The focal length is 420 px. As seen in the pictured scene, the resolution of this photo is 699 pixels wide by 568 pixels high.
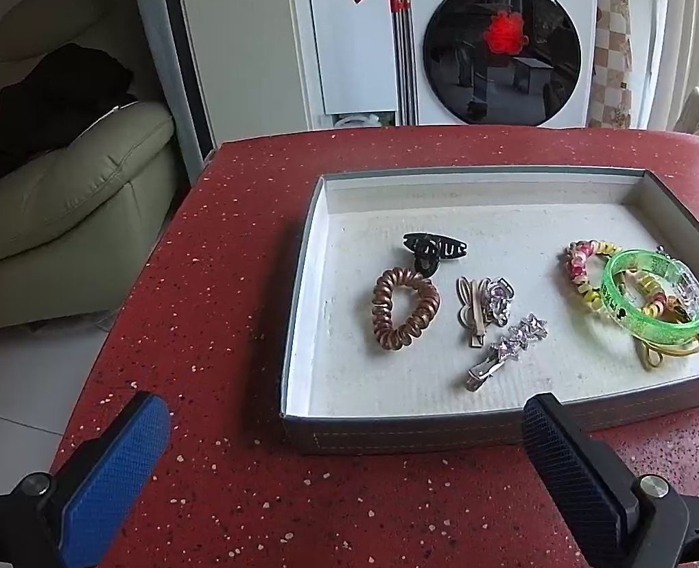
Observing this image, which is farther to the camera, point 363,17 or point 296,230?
point 363,17

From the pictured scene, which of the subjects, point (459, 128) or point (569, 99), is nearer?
point (459, 128)

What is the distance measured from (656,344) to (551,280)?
3.32 inches

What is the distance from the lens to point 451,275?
26.9cm

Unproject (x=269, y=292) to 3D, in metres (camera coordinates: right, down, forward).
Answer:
(-0.054, 0.006, 0.284)

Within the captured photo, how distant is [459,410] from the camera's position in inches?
7.77

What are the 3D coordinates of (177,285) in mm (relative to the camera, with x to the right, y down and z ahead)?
(-129, 1, 301)

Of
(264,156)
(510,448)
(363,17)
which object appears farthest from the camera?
(363,17)

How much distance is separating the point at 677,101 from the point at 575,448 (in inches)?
53.45

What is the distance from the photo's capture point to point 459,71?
110.2cm

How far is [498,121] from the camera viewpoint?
47.03 inches

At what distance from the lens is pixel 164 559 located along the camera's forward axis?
0.501 feet

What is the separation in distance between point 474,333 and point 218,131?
0.962 metres

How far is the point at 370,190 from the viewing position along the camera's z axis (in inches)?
12.82

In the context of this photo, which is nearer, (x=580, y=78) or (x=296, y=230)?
(x=296, y=230)

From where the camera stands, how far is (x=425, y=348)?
0.228 meters

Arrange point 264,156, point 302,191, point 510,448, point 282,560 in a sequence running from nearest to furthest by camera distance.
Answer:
1. point 282,560
2. point 510,448
3. point 302,191
4. point 264,156

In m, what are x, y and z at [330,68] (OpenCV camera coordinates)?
(-0.055, -0.649, 1.160)

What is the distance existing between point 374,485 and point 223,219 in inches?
10.52

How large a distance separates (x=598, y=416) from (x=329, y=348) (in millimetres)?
148

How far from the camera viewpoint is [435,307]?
22.4 centimetres

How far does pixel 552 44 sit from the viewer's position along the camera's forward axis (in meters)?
1.008

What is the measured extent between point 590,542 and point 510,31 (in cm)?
128.5
